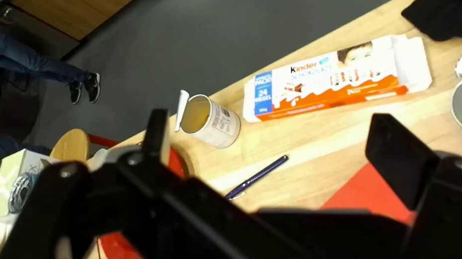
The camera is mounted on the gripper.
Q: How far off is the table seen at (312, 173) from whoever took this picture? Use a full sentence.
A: From where the picture was taken, the table is about 57.0 centimetres away.
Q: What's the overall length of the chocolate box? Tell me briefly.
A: End to end, the chocolate box spans about 30.4 centimetres.
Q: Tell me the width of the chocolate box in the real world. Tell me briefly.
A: The chocolate box has a width of 9.1 centimetres.
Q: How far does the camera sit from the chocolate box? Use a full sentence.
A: The chocolate box lies at roughly 58.6 centimetres from the camera.
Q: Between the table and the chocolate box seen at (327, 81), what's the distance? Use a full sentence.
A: The chocolate box lies at a distance from the table of about 14.9 centimetres.
